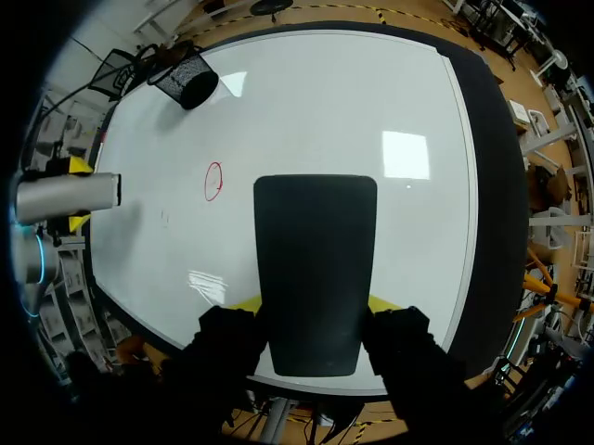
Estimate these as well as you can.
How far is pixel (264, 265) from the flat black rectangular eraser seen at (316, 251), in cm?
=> Roughly 2.3 centimetres in a straight line.
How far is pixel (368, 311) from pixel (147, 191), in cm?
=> Roughly 36.8 centimetres in a straight line.
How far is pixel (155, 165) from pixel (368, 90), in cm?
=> Roughly 35.5 centimetres in a straight line.
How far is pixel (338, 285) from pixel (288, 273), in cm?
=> Roughly 2.2 centimetres in a straight line.
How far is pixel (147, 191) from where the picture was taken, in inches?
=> Somewhere near 9.8 inches.
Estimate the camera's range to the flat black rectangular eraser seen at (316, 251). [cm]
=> The depth is 7.9 centimetres.
